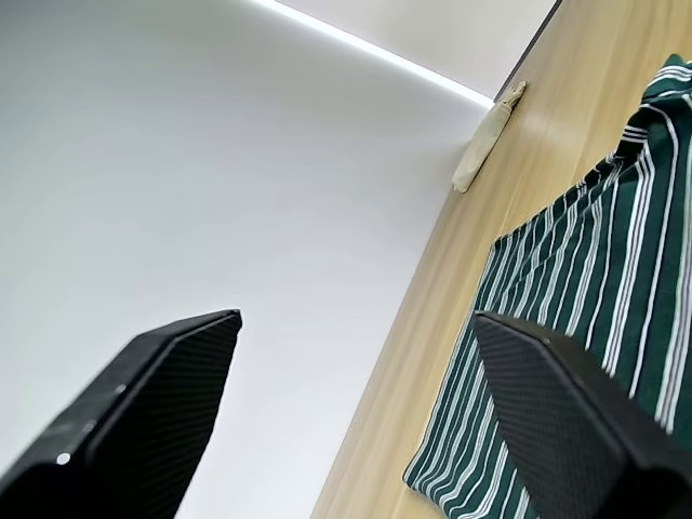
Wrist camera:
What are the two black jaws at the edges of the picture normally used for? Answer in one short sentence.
They are normally used for gripping and picking things up.
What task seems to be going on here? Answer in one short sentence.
The gripper seems to be about to handle a striped green cloth item, perhaps to fold or move it.
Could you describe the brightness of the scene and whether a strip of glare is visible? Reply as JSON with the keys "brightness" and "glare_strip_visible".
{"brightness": "bright", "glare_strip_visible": true}
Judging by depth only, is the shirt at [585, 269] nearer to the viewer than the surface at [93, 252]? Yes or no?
yes
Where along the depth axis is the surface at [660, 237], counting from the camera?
17.8 centimetres
